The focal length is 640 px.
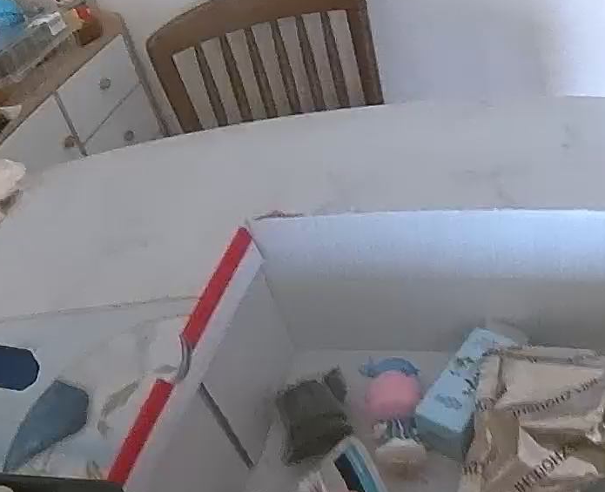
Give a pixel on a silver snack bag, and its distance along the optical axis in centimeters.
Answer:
(547, 425), 27.1 centimeters

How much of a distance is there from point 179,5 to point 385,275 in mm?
900

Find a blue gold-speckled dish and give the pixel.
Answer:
(51, 421)

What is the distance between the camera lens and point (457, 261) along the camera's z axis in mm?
348

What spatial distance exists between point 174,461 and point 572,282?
0.228 meters

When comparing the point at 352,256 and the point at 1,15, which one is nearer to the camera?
the point at 352,256

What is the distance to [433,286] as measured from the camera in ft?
1.189

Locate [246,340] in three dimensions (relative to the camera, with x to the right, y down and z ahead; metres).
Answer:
(-0.031, 0.052, 0.359)

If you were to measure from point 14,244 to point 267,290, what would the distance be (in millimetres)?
425

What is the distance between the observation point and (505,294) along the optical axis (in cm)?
35.2

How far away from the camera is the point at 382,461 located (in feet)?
1.038

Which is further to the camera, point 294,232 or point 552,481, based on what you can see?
point 294,232

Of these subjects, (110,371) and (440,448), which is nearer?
(440,448)

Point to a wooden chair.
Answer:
(269, 50)

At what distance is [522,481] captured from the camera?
264 millimetres

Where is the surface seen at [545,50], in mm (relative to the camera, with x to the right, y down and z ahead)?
(381, -335, 981)

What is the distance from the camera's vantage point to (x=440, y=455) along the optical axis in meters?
0.323

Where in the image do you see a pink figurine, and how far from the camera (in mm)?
[391, 394], 336 mm

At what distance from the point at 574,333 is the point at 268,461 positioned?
0.627 feet

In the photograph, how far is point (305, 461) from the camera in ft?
1.123

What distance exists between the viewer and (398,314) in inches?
14.93
